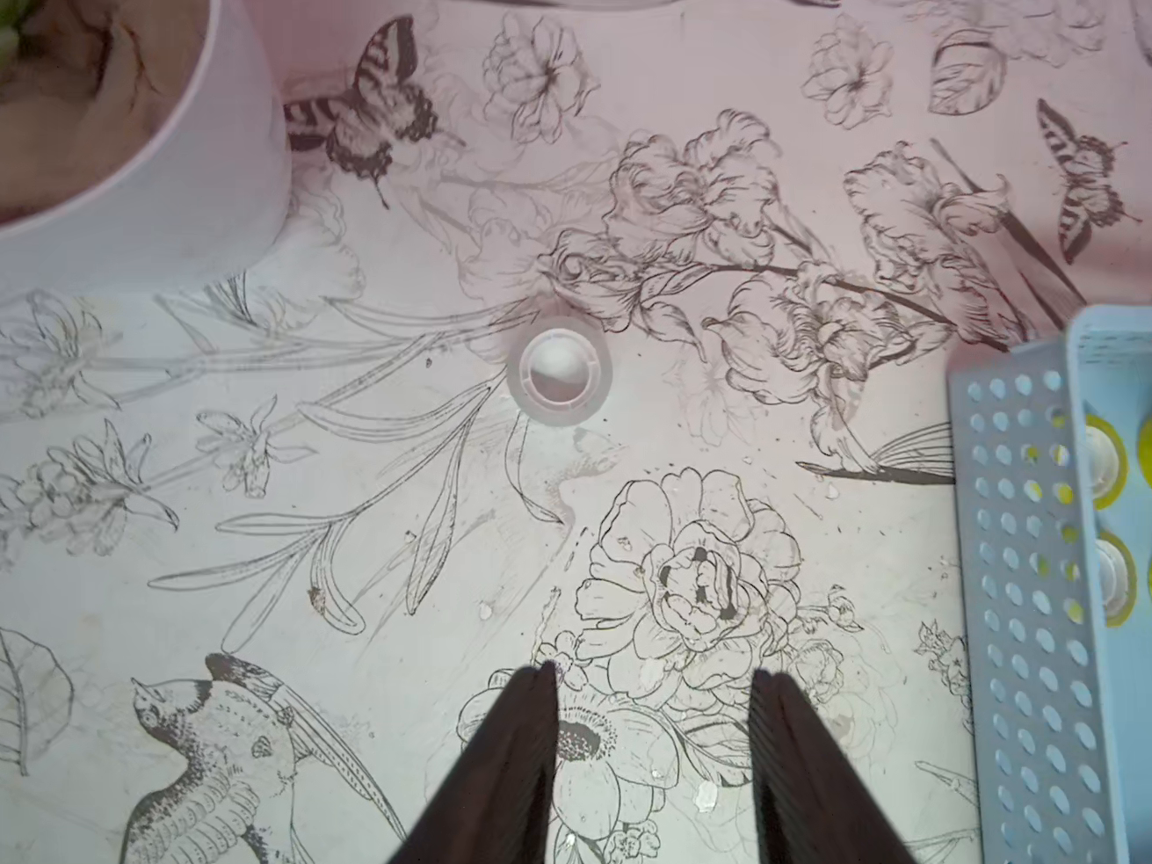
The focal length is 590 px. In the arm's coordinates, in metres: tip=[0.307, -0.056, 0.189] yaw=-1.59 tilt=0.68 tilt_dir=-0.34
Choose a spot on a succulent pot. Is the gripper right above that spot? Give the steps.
Succulent pot: pixel (72, 151)
Spot straight below the gripper: (559, 557)
Gap right in the image ≈ -0.145 m
Gap up in the image ≈ 0.118 m
Image right, in the arm's axes = (cos(yaw), sin(yaw)) = (cos(-1.59), sin(-1.59)) = (-0.019, -1.000)
Image up, in the arm's axes = (-sin(yaw), cos(yaw)) = (1.000, -0.019)
Move = gap right × image right + gap up × image up = -0.145 × (-0.019, -1.000) + 0.118 × (1.000, -0.019) = (0.121, 0.143) m
New position = tip + move = (0.307, -0.056) + (0.121, 0.143) = (0.428, 0.087) m
Length of the move = √(0.121² + 0.143²) = 0.187 m
Lined up (within 0.02 m)? 0.187 ≥ 0.02, so no
